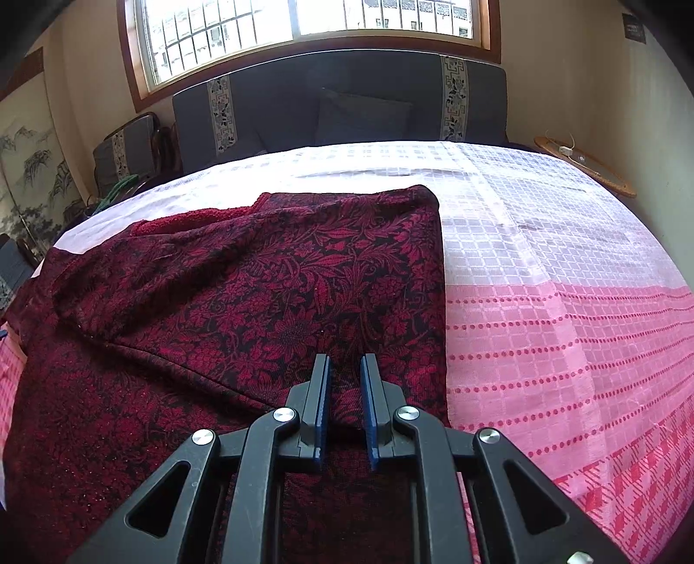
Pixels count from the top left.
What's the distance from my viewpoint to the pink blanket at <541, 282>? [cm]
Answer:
It's about 17.5 cm away.
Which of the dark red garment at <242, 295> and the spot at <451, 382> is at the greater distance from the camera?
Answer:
The dark red garment at <242, 295> lies farther out.
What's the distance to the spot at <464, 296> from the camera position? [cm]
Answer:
Somewhere near 17.4 cm.
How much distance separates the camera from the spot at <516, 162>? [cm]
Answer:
About 34.1 cm from the camera.
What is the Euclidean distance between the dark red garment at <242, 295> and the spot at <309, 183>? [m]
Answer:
Just about 0.199 m.
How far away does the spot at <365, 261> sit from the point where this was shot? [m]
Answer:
About 0.155 m.
